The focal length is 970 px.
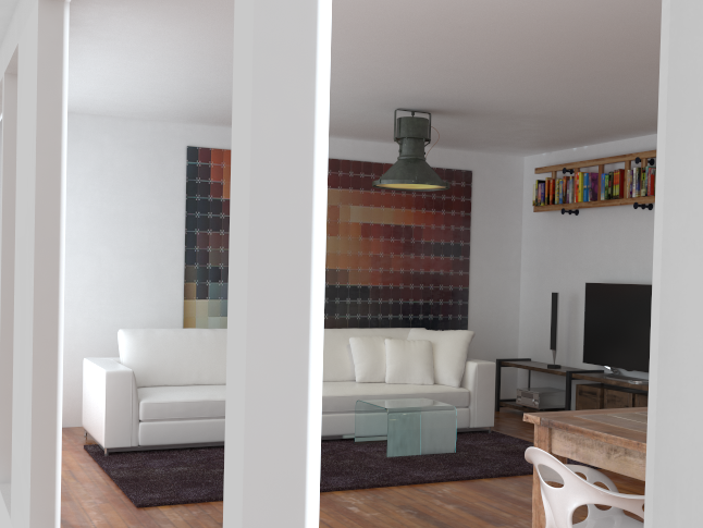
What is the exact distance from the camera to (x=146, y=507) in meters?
5.25

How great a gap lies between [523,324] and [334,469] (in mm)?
3814

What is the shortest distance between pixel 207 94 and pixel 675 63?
6.48 meters

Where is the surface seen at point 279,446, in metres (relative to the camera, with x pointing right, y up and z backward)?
(-0.09, -0.24, -1.27)

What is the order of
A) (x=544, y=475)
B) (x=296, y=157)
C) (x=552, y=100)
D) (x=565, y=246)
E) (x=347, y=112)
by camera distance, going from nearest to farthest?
(x=296, y=157), (x=544, y=475), (x=552, y=100), (x=347, y=112), (x=565, y=246)

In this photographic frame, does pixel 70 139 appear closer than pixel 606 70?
No

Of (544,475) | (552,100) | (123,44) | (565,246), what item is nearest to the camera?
(544,475)

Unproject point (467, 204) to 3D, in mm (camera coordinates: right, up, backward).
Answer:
(1124, 579, -9313)

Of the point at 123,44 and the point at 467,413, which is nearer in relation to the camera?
the point at 123,44

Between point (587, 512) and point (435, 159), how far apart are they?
4.63 meters

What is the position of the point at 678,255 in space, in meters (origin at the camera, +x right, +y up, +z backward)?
(0.19, 0.01, -0.54)

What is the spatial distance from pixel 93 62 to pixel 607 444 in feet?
12.9

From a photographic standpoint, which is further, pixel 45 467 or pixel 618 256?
pixel 618 256

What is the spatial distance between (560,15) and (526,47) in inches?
24.9

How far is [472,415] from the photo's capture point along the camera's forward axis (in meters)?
7.71

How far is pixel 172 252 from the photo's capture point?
8201 mm

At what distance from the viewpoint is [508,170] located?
31.2ft

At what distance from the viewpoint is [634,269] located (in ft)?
26.2

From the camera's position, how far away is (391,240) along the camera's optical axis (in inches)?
354

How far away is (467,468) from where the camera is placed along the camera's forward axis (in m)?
6.32

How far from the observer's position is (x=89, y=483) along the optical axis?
5.82 meters

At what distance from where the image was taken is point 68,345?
7.87m

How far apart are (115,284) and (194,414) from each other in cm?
170
